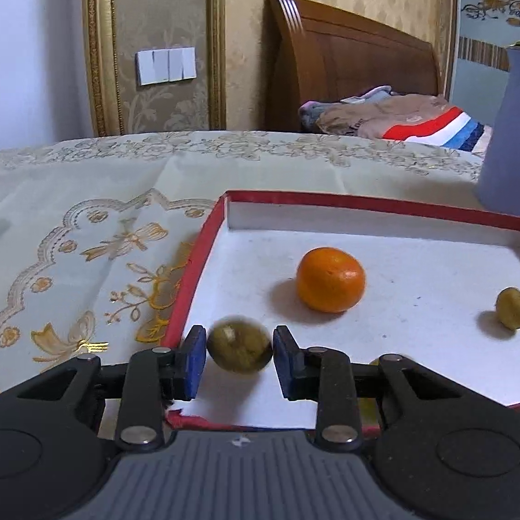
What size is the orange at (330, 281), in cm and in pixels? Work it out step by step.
Real size ≈ 3.9 cm
Opposite edges: (323, 311), (338, 249)
Size in the image = √((338 − 323)² + (311 − 249)²) = 64 px
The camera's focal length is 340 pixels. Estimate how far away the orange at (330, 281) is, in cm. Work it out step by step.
Depth = focal length × real size / size in the image = 340 × 3.9 / 64 = 20.7 cm
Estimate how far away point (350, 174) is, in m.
0.40
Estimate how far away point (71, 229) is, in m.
0.29
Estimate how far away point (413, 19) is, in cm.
169.0
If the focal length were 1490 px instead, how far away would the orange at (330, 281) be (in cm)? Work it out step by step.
Depth = focal length × real size / size in the image = 1490 × 3.9 / 64 = 90.8 cm
